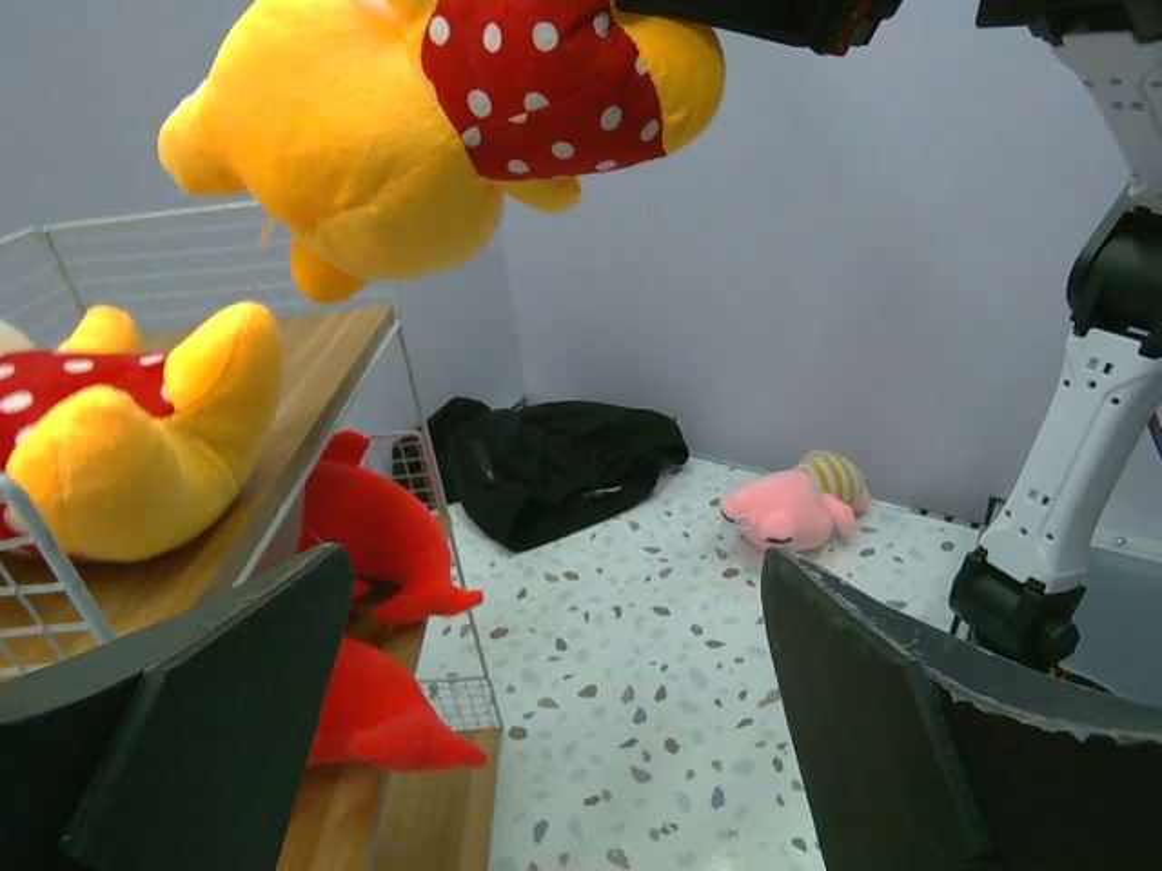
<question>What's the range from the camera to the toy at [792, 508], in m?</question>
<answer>0.777m</answer>
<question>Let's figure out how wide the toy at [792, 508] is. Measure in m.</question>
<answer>0.093m</answer>
